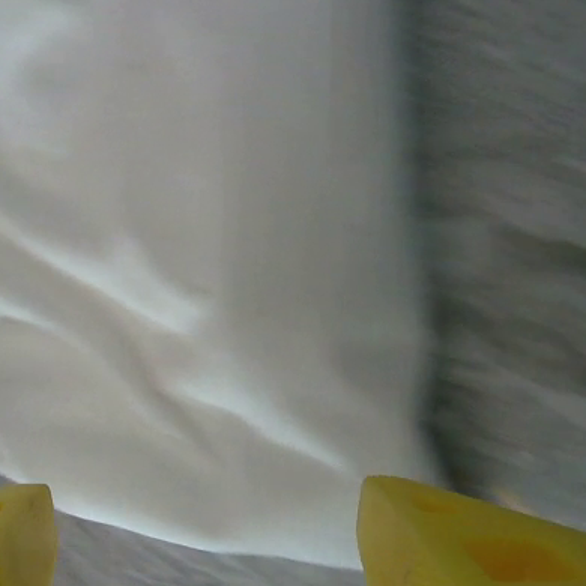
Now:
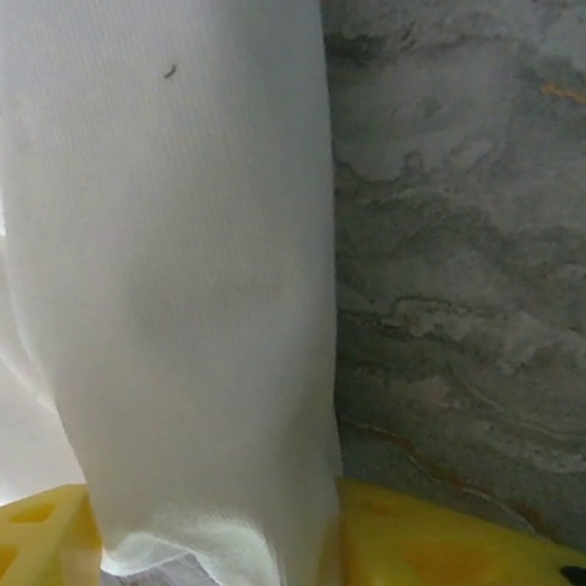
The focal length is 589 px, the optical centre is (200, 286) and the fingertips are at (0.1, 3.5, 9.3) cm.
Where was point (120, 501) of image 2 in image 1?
[238, 512]
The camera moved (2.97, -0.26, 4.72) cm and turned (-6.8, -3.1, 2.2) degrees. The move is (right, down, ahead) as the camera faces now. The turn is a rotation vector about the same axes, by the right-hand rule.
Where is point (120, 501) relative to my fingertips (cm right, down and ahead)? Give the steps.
In image 1: (238, 512)
Lens distortion: small
With the camera's turn undone = (238, 512) rotated by (6.8, 3.1, -2.2) degrees = (275, 434)
Shift in x = 275 − 120 = 155 px
Pixels from centre = 275 − 200 = 75 px
Depth = (focal length × move right − pixels from centre × move ahead) / shift = (589 × 2.97 − 75 × 4.72) / 155 = (1749.33 − 354) / 155 = 1395.33 / 155 = 9.0 cm
Right of the camera = (x − centre x) × depth / focal length = (120 − 200) × 9.0 / 589 = -1.2 cm
Down from the camera = (y − centre y) × depth / focal length = (501 − 286) × 9.0 / 589 = 3.3 cm
From the fingertips = (right, down, depth) − fingertips = (-1.2, 3.3, 9.0) − (0.1, 3.5, 9.3) = (-1.3, -0.2, -0.3) cm
Between the fingers? yes
